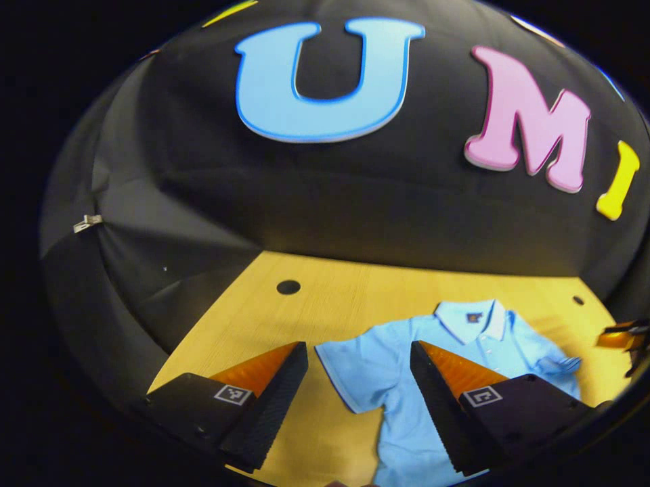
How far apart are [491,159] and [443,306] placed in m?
0.336

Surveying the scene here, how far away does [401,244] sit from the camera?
0.446 metres

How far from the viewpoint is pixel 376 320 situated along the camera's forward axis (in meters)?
0.375

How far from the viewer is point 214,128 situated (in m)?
0.317

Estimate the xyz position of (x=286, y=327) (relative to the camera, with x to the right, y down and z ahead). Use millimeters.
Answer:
(-76, 169, 368)

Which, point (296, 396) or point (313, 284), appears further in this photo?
point (313, 284)

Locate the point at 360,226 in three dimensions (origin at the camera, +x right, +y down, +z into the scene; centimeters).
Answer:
(7.0, -3.8, 43.5)

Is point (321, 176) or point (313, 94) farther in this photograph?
point (321, 176)

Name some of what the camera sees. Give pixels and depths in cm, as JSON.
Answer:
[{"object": "light blue polo shirt", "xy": [403, 406], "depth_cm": 19.9}, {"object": "wooden table", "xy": [349, 284], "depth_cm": 47.7}]

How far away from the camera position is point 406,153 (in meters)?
0.300

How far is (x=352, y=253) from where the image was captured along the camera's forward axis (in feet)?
1.664

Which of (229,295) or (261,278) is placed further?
(261,278)

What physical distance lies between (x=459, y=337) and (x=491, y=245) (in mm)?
244

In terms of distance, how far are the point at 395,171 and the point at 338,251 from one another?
0.256 metres

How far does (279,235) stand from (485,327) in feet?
1.657

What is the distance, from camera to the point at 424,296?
425 millimetres

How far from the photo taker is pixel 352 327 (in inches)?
14.30

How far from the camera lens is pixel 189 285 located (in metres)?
0.491
